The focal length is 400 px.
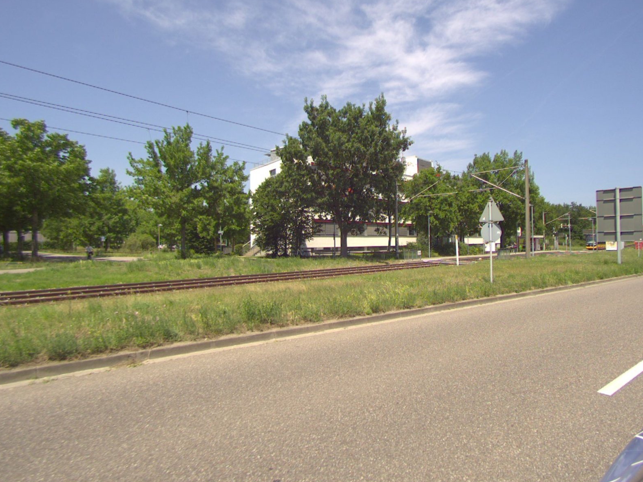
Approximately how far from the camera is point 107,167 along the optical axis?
65745 mm

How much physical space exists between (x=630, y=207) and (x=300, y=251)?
2990 centimetres

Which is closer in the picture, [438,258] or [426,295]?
[426,295]

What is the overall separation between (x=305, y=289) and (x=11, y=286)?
40.1ft

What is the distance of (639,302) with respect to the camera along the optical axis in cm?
1025

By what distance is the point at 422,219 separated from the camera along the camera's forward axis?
4534cm

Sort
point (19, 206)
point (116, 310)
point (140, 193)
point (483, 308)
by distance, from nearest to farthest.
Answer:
1. point (116, 310)
2. point (483, 308)
3. point (140, 193)
4. point (19, 206)

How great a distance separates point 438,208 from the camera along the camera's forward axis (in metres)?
44.4

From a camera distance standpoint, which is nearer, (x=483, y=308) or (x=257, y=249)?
(x=483, y=308)

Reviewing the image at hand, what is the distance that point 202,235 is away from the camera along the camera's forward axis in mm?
54190

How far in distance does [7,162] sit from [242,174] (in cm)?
1722

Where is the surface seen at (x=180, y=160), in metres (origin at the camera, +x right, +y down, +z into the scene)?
(-10.55, -5.81, 30.24)

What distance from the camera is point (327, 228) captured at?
159 feet

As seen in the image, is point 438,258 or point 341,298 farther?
point 438,258

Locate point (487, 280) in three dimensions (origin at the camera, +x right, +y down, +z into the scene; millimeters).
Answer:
(5355, 1225, 13048)

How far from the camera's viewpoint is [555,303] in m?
10.1

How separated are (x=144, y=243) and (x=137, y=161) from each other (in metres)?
28.0

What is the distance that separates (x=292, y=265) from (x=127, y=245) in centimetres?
4045

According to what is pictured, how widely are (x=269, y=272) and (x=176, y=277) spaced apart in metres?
5.51

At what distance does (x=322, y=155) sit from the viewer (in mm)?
31344

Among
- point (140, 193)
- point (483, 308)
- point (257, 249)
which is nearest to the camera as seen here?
point (483, 308)

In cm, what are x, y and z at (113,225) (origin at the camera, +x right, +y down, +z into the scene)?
(-3227, -227, 6308)

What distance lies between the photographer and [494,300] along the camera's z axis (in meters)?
10.5
